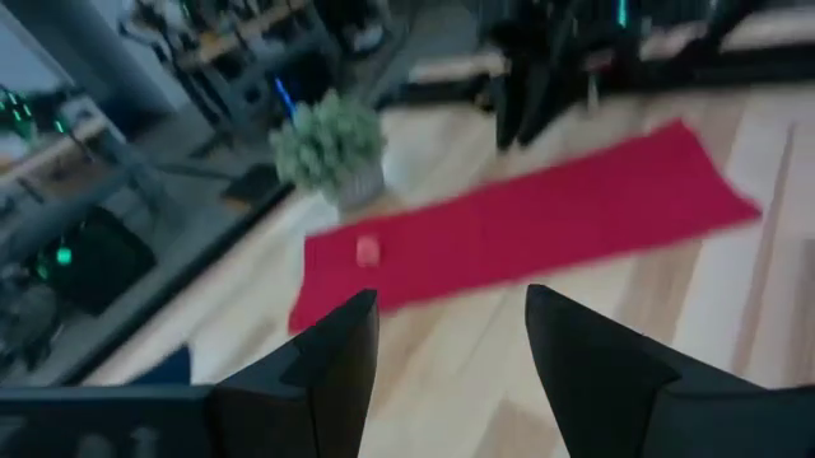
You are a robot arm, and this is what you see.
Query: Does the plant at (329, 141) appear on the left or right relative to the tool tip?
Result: left
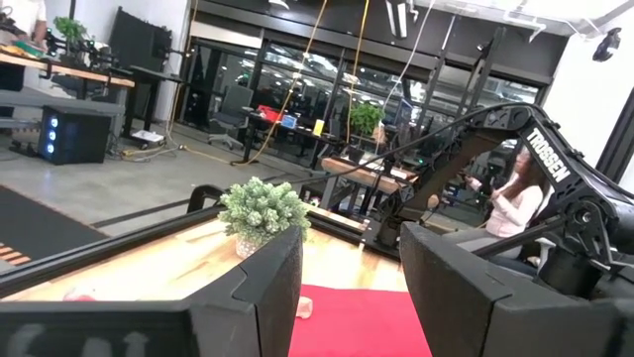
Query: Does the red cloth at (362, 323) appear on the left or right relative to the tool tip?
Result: right
